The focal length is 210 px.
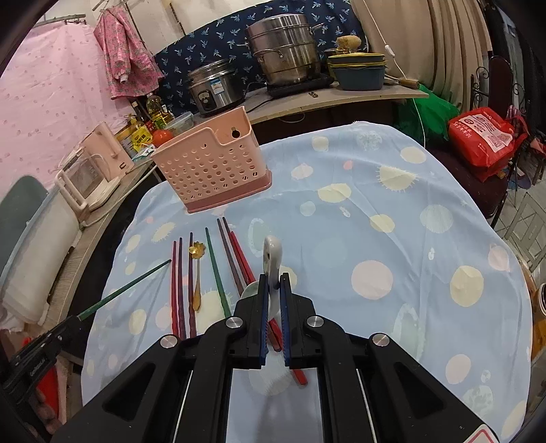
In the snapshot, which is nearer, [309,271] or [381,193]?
[309,271]

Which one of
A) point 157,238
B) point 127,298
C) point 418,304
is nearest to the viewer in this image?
point 418,304

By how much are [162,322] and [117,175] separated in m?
0.679

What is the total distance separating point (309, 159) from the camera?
39.4 cm

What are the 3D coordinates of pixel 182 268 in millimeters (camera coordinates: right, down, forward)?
(-147, 63, 311)

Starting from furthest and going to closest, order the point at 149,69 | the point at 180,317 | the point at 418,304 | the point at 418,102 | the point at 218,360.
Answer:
the point at 149,69 > the point at 418,102 > the point at 180,317 > the point at 418,304 > the point at 218,360

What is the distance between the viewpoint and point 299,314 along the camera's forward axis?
0.261 ft

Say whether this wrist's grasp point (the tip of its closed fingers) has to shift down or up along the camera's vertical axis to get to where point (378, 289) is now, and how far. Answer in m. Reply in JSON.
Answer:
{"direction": "down", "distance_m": 0.026}

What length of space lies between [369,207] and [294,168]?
6.97 inches

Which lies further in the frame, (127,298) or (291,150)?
(291,150)

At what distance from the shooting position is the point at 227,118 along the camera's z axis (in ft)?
1.099

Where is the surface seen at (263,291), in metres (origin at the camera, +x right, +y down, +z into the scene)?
(-0.005, 0.030, 0.099)

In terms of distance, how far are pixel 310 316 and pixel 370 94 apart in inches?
29.94

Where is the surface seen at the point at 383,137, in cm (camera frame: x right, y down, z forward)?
(21.3, -17.9, 34.6)

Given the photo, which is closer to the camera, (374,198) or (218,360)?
(218,360)

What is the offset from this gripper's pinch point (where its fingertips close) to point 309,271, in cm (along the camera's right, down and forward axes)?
(3.9, 1.3, 11.0)

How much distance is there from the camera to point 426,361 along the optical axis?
12.6 cm

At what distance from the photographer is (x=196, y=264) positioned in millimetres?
306

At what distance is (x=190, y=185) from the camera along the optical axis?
36.5 cm

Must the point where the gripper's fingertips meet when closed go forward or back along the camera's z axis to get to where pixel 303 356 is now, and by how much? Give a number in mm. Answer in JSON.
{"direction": "back", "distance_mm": 71}

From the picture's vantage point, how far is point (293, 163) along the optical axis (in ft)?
1.326

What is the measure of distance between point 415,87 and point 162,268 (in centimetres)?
97.5

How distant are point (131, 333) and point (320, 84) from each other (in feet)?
3.195

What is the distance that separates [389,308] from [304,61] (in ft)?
2.881

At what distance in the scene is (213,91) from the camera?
2.575ft

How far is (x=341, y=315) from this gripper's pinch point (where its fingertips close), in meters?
0.103

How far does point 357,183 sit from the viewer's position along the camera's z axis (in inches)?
12.18
